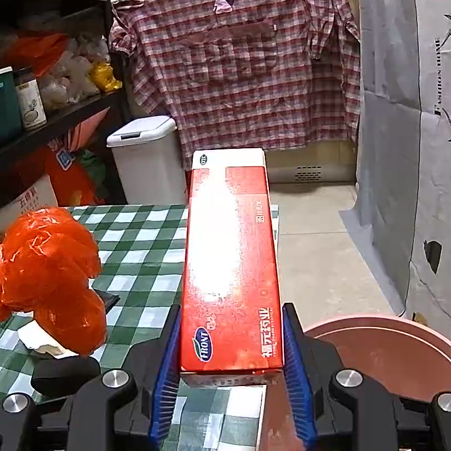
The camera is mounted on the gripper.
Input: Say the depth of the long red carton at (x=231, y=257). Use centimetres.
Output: About 12.3 centimetres.
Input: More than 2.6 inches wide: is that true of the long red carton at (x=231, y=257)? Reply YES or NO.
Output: NO.
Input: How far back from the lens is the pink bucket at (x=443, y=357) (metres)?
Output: About 0.310 metres.
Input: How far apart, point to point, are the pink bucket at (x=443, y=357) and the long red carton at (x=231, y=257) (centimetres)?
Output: About 32.9 centimetres.
